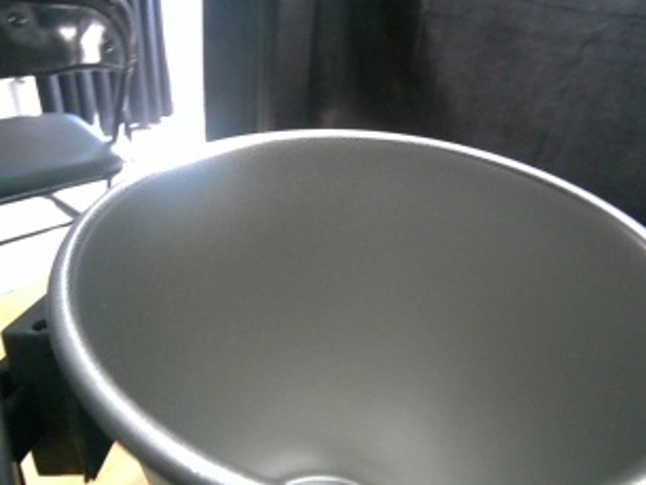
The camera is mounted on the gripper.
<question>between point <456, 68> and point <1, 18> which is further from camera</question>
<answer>Point <456, 68></answer>
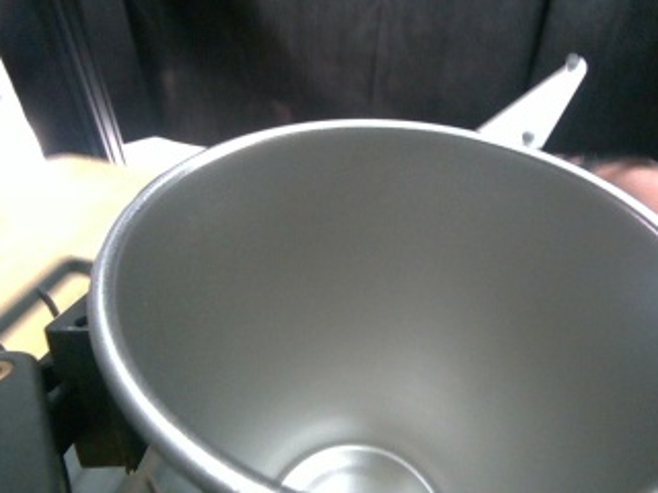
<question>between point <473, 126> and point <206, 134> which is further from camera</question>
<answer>Point <206, 134></answer>
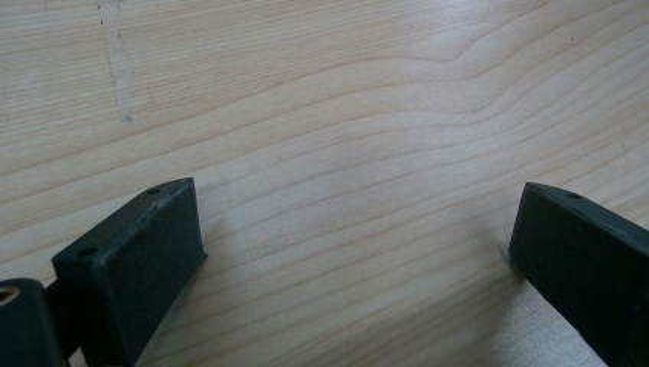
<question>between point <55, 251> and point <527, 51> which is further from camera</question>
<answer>Point <527, 51></answer>
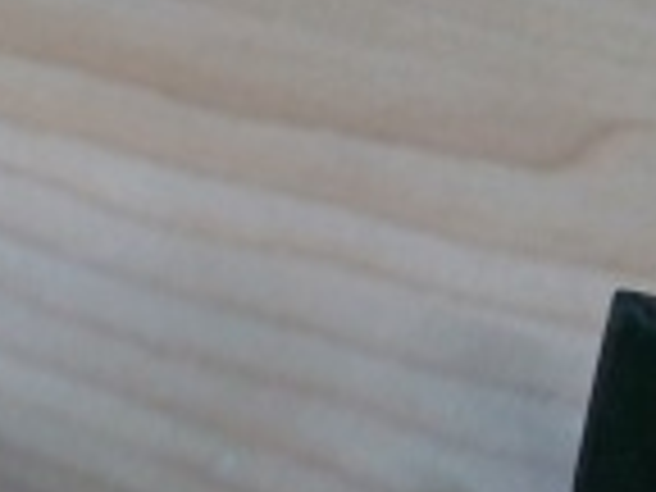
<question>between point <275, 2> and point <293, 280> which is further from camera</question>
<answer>Point <275, 2></answer>
